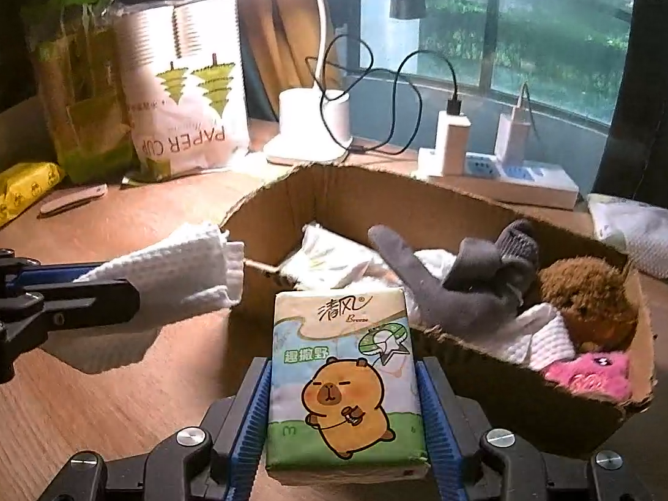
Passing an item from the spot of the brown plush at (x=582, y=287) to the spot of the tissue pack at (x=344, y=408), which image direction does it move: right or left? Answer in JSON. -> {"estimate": "left"}
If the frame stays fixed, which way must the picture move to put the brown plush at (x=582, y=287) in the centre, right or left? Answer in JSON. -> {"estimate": "left"}
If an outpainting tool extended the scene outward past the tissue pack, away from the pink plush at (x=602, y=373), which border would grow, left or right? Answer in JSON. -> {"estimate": "left"}
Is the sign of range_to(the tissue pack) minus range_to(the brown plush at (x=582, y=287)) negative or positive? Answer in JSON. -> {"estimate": "negative"}
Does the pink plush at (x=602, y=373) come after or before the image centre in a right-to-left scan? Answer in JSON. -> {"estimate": "before"}
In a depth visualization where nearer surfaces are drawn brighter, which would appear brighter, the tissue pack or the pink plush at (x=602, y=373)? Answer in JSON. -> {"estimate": "the tissue pack"}
